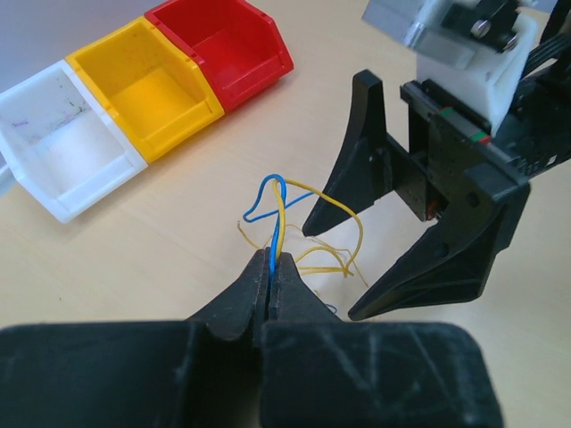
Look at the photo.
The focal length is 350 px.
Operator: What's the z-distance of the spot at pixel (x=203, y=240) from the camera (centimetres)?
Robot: Approximately 41.5 centimetres.
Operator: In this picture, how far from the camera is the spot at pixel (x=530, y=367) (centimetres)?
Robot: Around 33.6 centimetres.
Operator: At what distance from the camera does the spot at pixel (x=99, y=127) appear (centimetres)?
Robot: 49.6 centimetres, roughly.
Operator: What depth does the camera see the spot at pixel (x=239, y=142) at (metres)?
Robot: Close to 0.471 metres.
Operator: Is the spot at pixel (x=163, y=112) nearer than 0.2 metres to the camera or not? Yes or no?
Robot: No
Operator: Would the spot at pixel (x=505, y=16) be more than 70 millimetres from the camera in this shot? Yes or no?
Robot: Yes
